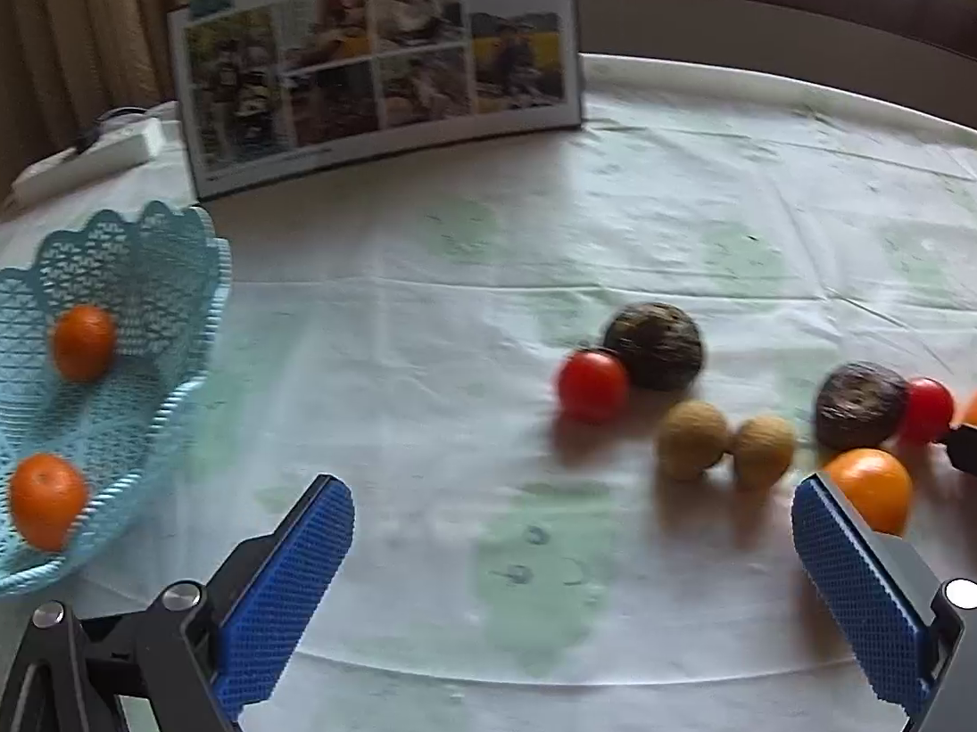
If an editor dragged the two together until they overlapped, respecting occlusion by depth, which of the orange @ <868, 477> or the white power strip would get covered?
the white power strip
Which way does the white power strip slide in the picture if it's pulled away from the orange @ <868, 477>, left or right?
left
If this photo were mirrored by mistake, on which side of the white power strip would the orange @ <868, 477> appear, left or right?
left
Would `dist(the white power strip) > dist(the orange @ <868, 477>)` evaluate to true, with dist measured from the camera?
yes
